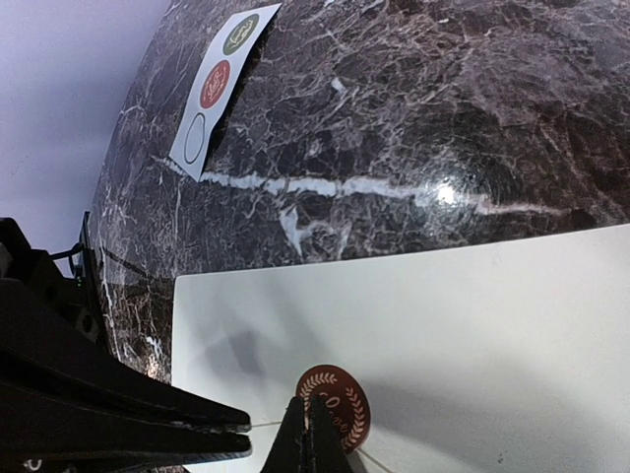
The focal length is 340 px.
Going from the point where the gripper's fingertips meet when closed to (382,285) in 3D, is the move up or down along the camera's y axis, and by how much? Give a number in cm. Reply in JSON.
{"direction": "up", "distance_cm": 3.9}

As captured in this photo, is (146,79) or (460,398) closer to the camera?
(460,398)

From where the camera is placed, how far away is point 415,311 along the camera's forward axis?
0.08 meters

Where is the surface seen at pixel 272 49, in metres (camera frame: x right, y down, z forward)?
(-0.017, -0.096, 0.155)

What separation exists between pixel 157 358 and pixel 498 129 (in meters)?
0.21

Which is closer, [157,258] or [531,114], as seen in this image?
[531,114]

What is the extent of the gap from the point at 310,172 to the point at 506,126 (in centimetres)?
6.8

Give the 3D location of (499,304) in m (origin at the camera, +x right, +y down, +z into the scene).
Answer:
(0.044, 0.015, 0.067)

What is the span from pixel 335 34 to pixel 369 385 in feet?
0.43

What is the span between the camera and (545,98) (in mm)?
64

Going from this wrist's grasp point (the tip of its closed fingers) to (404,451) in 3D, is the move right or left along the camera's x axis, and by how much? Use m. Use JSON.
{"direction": "right", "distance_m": 0.026}

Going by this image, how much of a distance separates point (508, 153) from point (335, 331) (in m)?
0.07

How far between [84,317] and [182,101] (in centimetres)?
17.9

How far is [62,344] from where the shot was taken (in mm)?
65

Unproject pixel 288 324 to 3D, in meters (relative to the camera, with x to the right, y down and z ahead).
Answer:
(-0.006, 0.030, 0.113)

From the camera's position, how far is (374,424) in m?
0.08

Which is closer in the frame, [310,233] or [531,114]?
[531,114]

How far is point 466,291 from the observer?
7.4 cm

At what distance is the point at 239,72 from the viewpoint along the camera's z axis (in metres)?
0.17

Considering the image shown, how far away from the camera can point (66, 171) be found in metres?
0.45

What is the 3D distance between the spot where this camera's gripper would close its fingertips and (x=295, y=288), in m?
0.04

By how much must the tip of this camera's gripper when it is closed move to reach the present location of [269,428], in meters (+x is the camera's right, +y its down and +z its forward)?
(-0.014, 0.019, 0.017)

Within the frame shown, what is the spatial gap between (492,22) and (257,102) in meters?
0.11

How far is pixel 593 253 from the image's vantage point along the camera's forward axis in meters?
0.05

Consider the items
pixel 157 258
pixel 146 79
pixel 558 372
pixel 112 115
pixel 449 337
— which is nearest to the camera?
pixel 558 372

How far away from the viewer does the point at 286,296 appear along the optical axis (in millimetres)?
116

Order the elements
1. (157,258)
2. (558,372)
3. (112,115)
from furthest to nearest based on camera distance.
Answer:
(112,115) → (157,258) → (558,372)
